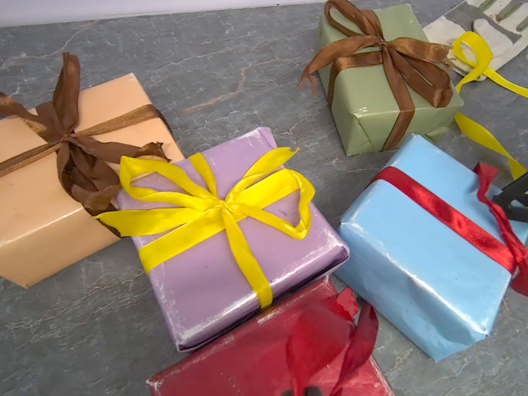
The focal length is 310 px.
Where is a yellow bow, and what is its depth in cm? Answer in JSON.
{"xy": [222, 209], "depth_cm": 23.2}
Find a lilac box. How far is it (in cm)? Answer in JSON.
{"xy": [213, 286], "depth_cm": 21.4}
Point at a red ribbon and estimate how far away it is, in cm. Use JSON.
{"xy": [443, 211], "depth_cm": 25.8}
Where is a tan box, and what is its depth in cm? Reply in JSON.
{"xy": [33, 211], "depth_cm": 24.0}
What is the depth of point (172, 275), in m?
0.215
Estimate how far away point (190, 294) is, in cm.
21.0
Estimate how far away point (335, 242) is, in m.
0.237
